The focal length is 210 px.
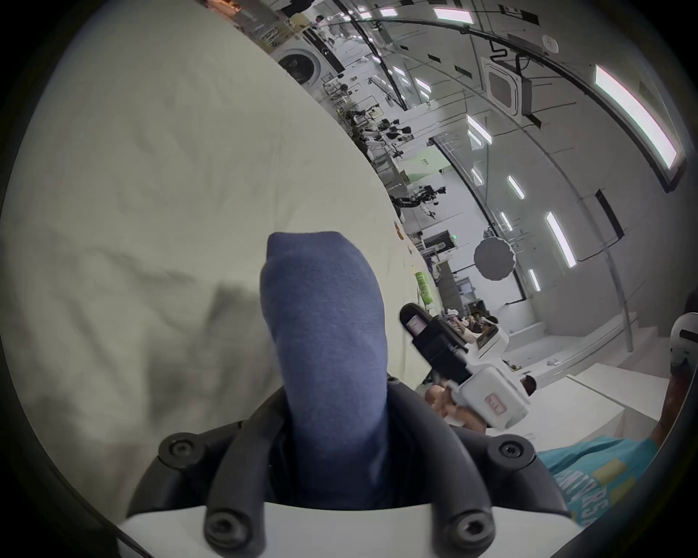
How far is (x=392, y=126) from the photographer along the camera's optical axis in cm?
466.3

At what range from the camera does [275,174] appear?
0.794 feet

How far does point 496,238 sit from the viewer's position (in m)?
3.133

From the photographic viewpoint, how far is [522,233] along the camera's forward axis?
23.450 ft

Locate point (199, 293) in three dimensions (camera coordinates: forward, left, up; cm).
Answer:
(12.1, 10.6, -1.0)

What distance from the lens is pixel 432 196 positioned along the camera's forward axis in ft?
13.771

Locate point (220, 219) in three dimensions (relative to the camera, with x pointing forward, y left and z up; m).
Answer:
(0.150, 0.111, 0.051)

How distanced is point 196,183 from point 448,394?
392 mm

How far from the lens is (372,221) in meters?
0.609

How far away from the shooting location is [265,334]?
162 mm

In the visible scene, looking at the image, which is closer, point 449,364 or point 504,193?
point 449,364

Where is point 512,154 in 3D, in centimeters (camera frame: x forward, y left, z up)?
(520.7, -614.5, 474.5)

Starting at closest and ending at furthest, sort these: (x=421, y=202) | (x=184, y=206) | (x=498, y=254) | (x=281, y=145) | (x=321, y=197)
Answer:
(x=184, y=206) < (x=281, y=145) < (x=321, y=197) < (x=498, y=254) < (x=421, y=202)

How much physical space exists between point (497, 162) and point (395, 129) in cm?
619.0

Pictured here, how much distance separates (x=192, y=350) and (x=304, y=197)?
0.256m

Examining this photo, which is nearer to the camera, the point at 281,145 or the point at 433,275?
the point at 281,145

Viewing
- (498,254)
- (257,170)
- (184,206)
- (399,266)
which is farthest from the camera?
(498,254)

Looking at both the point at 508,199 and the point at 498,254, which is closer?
the point at 498,254

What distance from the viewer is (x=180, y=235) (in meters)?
0.116

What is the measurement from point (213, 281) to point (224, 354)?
0.179ft

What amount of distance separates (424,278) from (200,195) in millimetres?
918

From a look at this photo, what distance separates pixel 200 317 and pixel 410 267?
2.828 ft

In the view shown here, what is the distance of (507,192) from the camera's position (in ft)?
23.542
